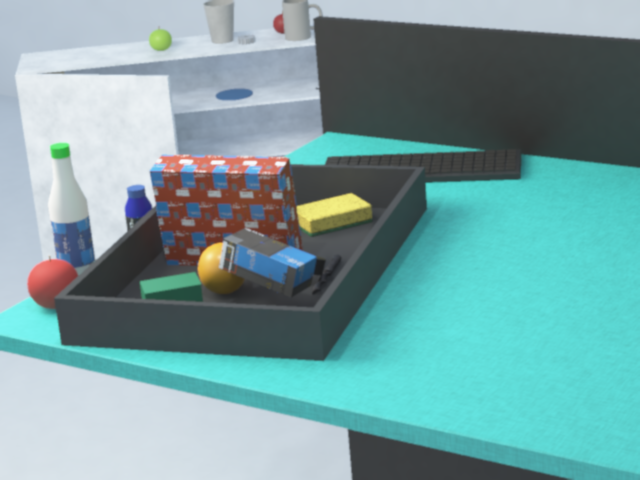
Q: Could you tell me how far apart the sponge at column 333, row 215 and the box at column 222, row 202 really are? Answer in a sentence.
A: That's roughly 0.24 m.
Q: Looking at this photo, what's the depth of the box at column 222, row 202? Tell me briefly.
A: Close to 2.58 m.
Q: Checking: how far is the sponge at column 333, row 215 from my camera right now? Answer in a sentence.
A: It's about 2.74 m away.
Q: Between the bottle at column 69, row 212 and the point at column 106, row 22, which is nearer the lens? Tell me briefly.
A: The bottle at column 69, row 212, I think.
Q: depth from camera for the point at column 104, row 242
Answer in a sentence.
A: I'd say 4.55 m.
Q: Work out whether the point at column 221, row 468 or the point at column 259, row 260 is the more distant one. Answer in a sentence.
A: That would be the point at column 221, row 468.
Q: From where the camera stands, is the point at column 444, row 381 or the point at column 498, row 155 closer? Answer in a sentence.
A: The point at column 444, row 381 is nearer.
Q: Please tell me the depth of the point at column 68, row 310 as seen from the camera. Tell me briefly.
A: Estimated at 2.39 m.
